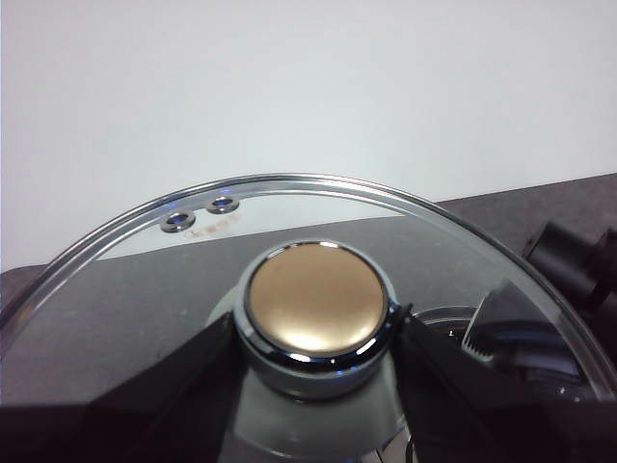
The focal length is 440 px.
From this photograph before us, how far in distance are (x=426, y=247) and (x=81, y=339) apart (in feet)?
1.920

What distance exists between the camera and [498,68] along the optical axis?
0.801 meters

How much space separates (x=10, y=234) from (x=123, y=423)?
2.998 feet

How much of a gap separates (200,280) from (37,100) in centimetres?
38.4

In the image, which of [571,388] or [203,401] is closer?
[203,401]

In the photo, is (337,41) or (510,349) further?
(337,41)

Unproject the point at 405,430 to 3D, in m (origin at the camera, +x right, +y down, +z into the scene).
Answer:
(0.025, 0.056, 0.125)

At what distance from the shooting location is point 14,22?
634 millimetres

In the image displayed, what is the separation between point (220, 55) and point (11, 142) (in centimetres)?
37.3

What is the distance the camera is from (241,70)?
726 millimetres

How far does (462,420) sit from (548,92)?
0.920 meters

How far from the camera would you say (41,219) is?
2.621ft

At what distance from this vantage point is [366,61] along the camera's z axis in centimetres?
75.6

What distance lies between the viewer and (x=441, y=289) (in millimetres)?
687

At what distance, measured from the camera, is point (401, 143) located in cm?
84.3

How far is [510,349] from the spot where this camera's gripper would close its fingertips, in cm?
9.8

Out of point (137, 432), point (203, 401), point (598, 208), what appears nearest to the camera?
point (137, 432)

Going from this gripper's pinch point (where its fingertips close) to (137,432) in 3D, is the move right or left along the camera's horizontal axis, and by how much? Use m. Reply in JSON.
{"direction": "left", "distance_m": 0.027}

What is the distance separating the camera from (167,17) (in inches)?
26.29

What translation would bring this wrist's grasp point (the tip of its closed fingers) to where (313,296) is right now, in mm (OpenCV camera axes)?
(0, -11, -22)

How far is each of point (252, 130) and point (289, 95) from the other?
91 mm

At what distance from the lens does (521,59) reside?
0.799 meters

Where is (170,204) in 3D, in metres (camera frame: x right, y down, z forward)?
(-0.069, -0.013, 0.208)

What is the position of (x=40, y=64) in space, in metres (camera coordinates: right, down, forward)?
(-0.420, -0.256, 0.669)

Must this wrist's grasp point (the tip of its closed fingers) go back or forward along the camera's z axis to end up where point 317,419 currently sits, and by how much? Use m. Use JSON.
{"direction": "back", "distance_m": 0.020}

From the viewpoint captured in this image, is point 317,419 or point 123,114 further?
point 123,114

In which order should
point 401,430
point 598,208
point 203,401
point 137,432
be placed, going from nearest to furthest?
1. point 137,432
2. point 203,401
3. point 401,430
4. point 598,208
